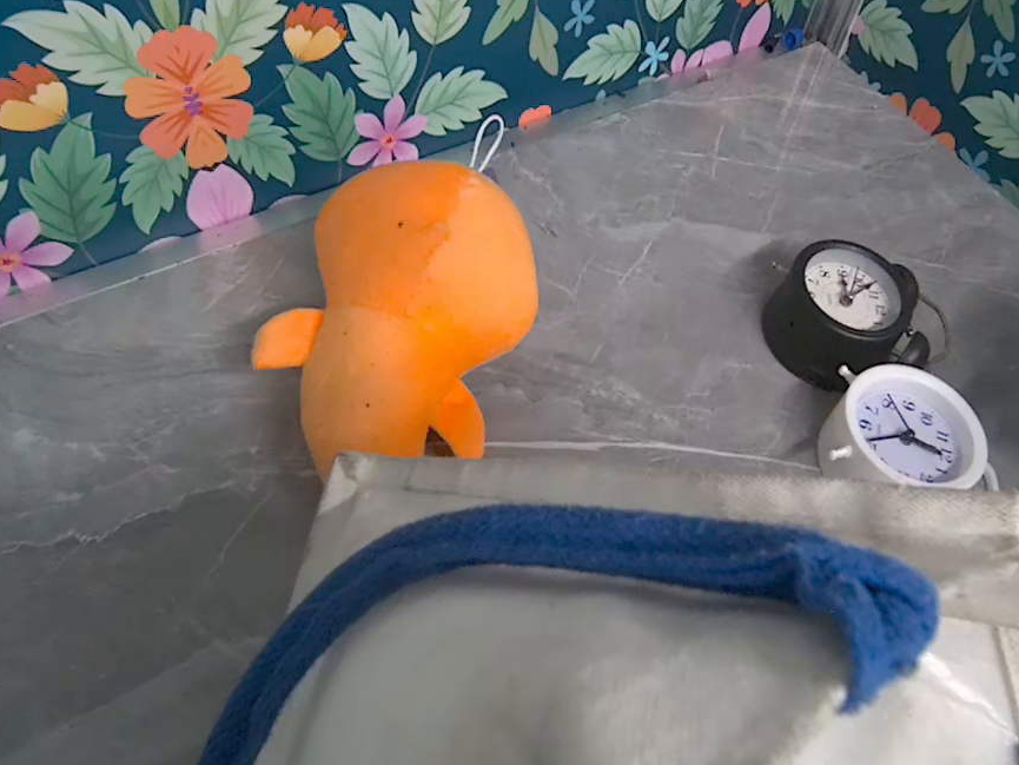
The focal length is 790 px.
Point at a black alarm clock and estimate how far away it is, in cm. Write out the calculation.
Position in the image: (844, 302)
Edges: (764, 334), (918, 290)
Size in the image = sqrt((918 - 764)**2 + (334 - 290)**2) = 160 px
True size ~ 10.1 cm
Distance from the camera = focal length * true size / size in the image = 790 * 10.1 / 160 = 49.9 cm
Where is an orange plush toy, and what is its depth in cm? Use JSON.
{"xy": [419, 233], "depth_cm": 40.2}
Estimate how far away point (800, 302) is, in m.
0.494
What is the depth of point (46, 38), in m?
0.394
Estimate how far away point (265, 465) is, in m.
0.425
